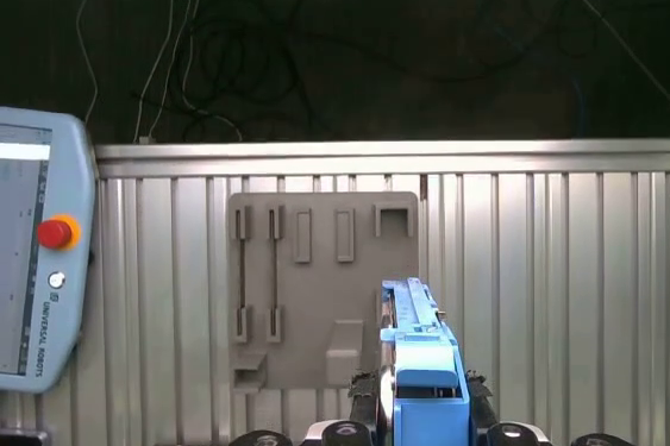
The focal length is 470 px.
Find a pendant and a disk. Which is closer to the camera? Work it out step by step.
Pendant: pixel (37, 280), depth ≈ 48.8 cm
Disk: pixel (423, 381), depth ≈ 13.4 cm
Compare the depths: 13.4 < 48.8
Closer: disk
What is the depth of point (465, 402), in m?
0.132
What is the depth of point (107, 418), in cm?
52.9
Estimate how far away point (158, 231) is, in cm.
52.5
